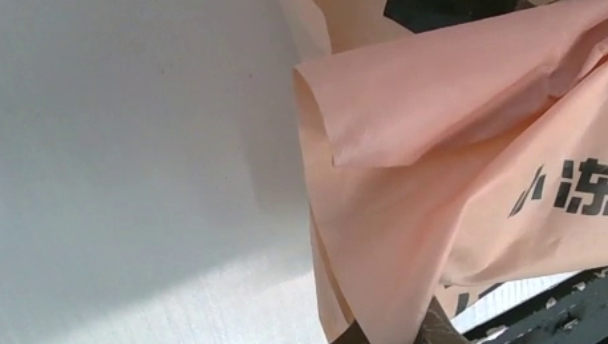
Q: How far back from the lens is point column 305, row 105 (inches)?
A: Point column 305, row 105 lies at roughly 4.5 in from the camera.
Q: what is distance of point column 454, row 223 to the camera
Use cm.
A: From the lens, point column 454, row 223 is about 10.2 cm away.
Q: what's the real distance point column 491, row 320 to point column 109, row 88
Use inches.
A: Point column 491, row 320 and point column 109, row 88 are 6.3 in apart.
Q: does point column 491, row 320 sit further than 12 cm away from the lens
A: yes
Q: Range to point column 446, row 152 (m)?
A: The z-distance from the camera to point column 446, row 152 is 0.109 m.
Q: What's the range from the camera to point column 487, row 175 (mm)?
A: The range from the camera to point column 487, row 175 is 106 mm.
